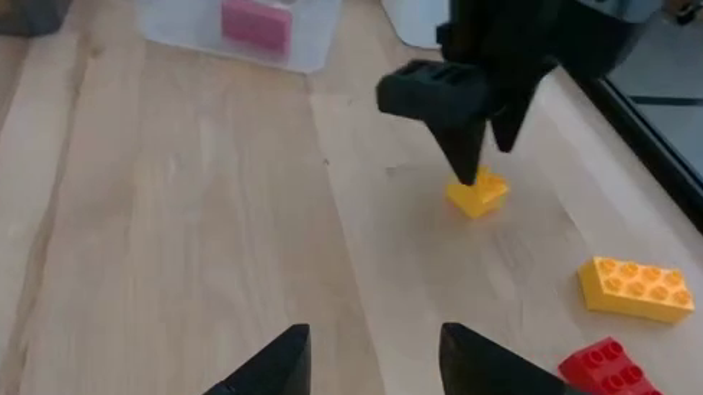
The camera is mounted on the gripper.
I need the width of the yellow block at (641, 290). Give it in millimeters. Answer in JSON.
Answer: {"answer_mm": 33}
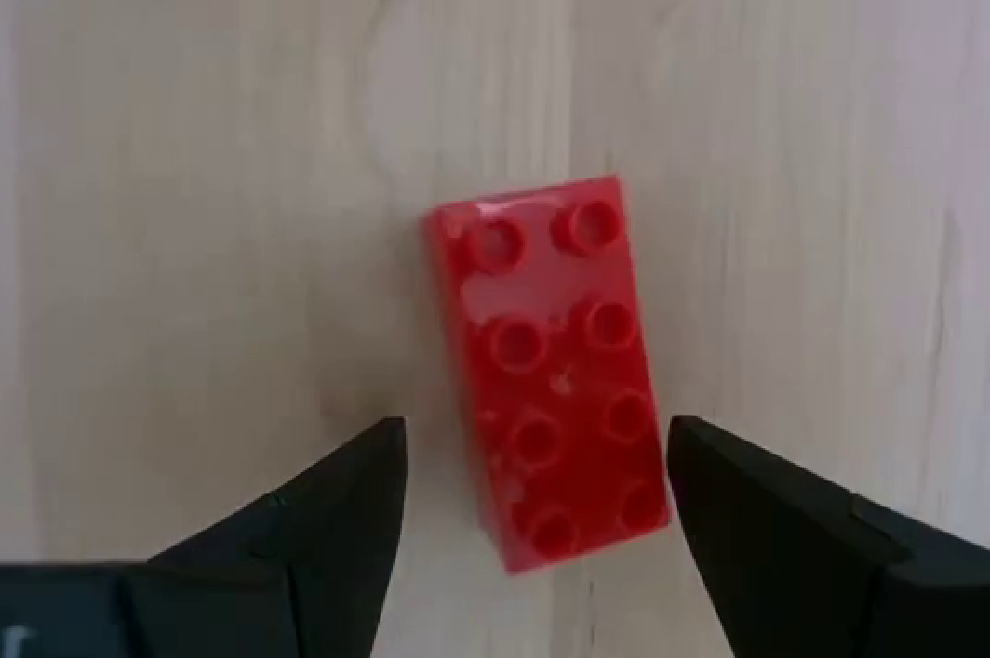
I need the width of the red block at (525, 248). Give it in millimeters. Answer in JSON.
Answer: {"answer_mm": 29}
